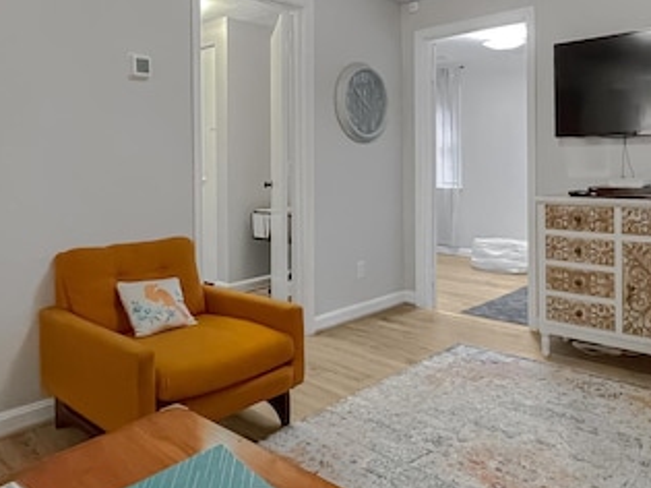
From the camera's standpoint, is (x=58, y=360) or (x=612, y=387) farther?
(x=612, y=387)

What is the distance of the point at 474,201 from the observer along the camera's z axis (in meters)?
7.01

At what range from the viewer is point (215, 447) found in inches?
54.6

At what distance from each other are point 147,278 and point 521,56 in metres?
5.07

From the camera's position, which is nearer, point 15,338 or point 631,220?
point 15,338

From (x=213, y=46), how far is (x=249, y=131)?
0.77m

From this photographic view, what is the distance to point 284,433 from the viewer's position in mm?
2430

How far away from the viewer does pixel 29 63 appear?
2315mm

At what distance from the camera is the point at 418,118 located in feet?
14.1

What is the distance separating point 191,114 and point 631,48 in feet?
8.35

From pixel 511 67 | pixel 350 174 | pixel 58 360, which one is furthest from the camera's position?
pixel 511 67

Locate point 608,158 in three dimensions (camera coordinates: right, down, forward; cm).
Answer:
(175, -54, 345)

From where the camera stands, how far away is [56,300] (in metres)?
2.49

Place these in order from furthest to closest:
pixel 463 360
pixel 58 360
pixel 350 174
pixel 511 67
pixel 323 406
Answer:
pixel 511 67
pixel 350 174
pixel 463 360
pixel 323 406
pixel 58 360

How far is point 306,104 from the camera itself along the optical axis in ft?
11.8

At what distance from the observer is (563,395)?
2.77 meters

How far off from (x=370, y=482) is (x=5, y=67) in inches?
85.1

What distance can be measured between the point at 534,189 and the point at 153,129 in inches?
98.0

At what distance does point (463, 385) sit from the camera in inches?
115

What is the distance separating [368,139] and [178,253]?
1.87 metres

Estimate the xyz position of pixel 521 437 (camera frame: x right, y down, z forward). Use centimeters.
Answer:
(80, 77, 238)

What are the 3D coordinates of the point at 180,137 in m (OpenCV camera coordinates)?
(-0.76, -0.57, 2.88)
